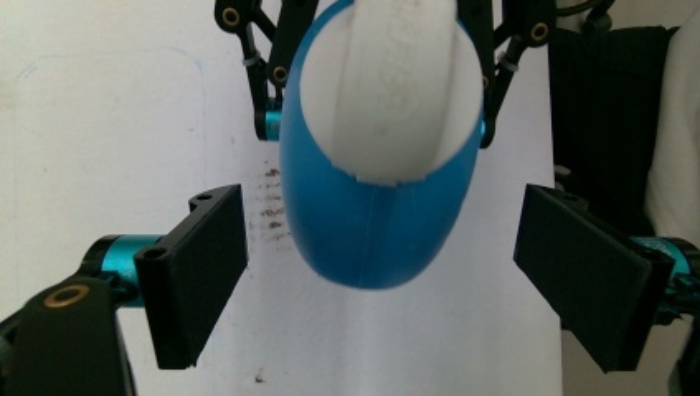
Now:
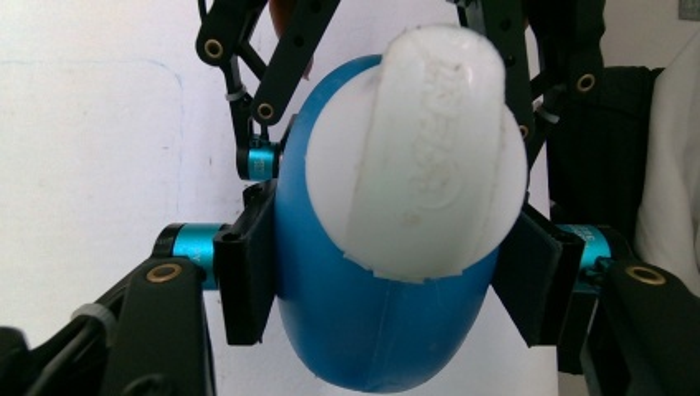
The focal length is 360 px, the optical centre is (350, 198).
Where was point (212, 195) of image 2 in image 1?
[235, 172]
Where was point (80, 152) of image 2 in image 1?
[115, 137]
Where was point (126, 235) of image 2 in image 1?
[161, 210]
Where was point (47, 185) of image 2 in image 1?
[88, 168]
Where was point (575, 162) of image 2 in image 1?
[584, 128]
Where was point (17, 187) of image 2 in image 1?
[63, 171]
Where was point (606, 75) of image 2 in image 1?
[618, 37]
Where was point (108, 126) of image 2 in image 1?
[138, 111]
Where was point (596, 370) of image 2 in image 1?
on the gripper
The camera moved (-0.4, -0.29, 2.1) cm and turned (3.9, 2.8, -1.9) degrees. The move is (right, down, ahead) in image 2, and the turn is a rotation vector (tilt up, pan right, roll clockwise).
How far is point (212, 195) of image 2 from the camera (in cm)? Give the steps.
In image 1: (235, 172)
Lens distortion: small
Without the rotation = (235, 172) rotated by (-3.9, -2.8, 1.9) degrees = (216, 192)
Shift in x = 216 - 212 = 4 px, too small to triangulate
Depth ≈ 29.0 cm
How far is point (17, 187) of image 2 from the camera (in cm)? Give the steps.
In image 1: (63, 171)
Lens distortion: small
Without the rotation = (63, 171) rotated by (-3.9, -2.8, 1.9) degrees = (35, 185)
Shift in x = 35 - 17 = 18 px
Pixels from centre = 35 - 350 = -315 px
Depth = (focal length × move right - pixels from centre × move ahead) / shift = (360 × (-0.4) - (-315) × 2.1) / 18 = (-144 - (-661.5)) / 18 = 517.5 / 18 = 28.8 cm
